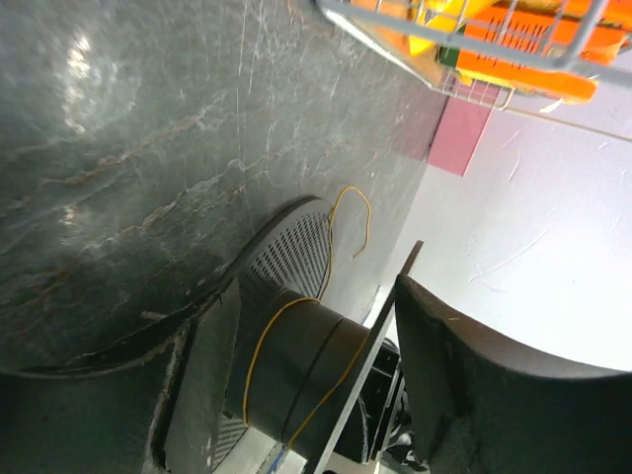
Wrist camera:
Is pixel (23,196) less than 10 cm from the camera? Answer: Yes.
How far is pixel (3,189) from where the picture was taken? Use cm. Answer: 6.7 cm.
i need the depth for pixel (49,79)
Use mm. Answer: 66 mm.
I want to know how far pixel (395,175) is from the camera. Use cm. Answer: 46.6 cm.
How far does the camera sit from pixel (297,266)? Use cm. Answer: 24.7 cm.
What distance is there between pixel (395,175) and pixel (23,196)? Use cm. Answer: 42.6 cm.
